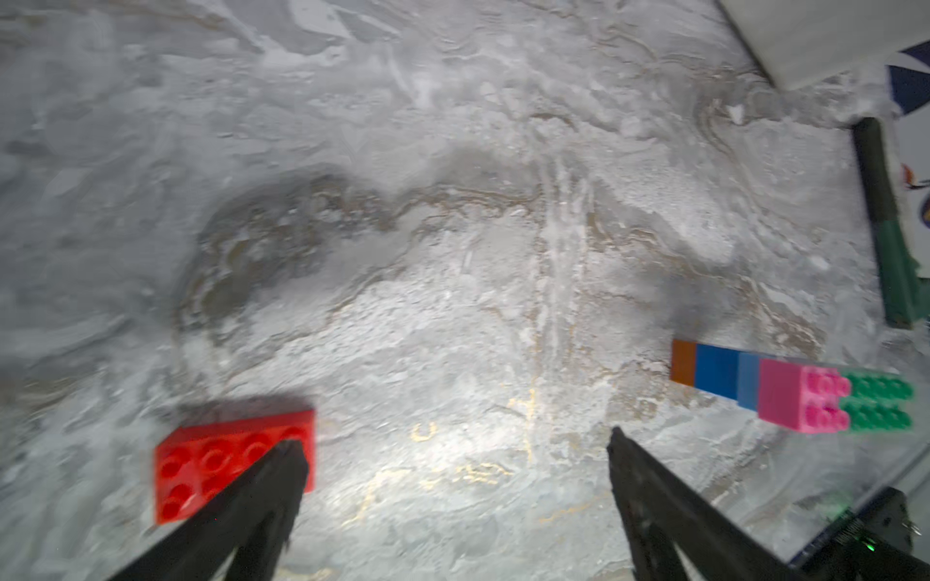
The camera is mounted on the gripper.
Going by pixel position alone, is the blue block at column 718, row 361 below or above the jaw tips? Above.
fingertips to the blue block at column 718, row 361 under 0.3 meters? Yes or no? Yes.
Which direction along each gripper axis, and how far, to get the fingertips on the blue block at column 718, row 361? 0.183 meters right, 0.066 meters down, 0.116 meters forward.
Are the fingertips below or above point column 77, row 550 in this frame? Above.
